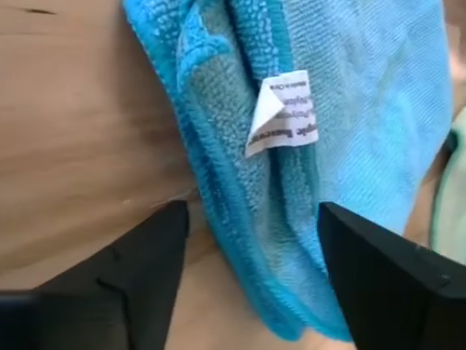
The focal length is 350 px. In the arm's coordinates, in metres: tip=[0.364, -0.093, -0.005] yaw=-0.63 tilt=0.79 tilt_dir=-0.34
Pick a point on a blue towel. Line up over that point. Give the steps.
Blue towel: pixel (338, 19)
Where the gripper would land: (232, 211)
Offset right in the picture ≈ 0.069 m
Offset up in the picture ≈ 0.073 m
Picture right, in the arm's axes = (cos(yaw), sin(yaw)) = (cos(-0.63), sin(-0.63)) = (0.808, -0.589)
Picture up, in the arm's axes = (-sin(yaw), cos(yaw)) = (0.589, 0.808)
Move = offset right × picture right + offset up × picture up = 0.069 × (0.808, -0.589) + 0.073 × (0.589, 0.808) = (0.099, 0.018) m
Goal = tip + move = (0.364, -0.093) + (0.099, 0.018) = (0.463, -0.075) m
Length of the move = √(0.099² + 0.018²) = 0.101 m
Lined up before the move (within 0.02 m)? 0.101 ≥ 0.02, so no
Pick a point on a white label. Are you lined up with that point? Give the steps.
White label: pixel (283, 126)
Where the gripper would land: (232, 211)
Offset right in the picture ≈ 0.019 m
Offset up in the picture ≈ 0.027 m
Picture right, in the arm's axes = (cos(yaw), sin(yaw)) = (cos(-0.63), sin(-0.63)) = (0.808, -0.589)
Picture up, in the arm's axes = (-sin(yaw), cos(yaw)) = (0.589, 0.808)
Move = offset right × picture right + offset up × picture up = 0.019 × (0.808, -0.589) + 0.027 × (0.589, 0.808) = (0.031, 0.011) m
Goal = tip + move = (0.364, -0.093) + (0.031, 0.011) = (0.395, -0.082) m
Length of the move = √(0.031² + 0.011²) = 0.033 m
Lined up (within 0.02 m)? 0.033 ≥ 0.02, so no
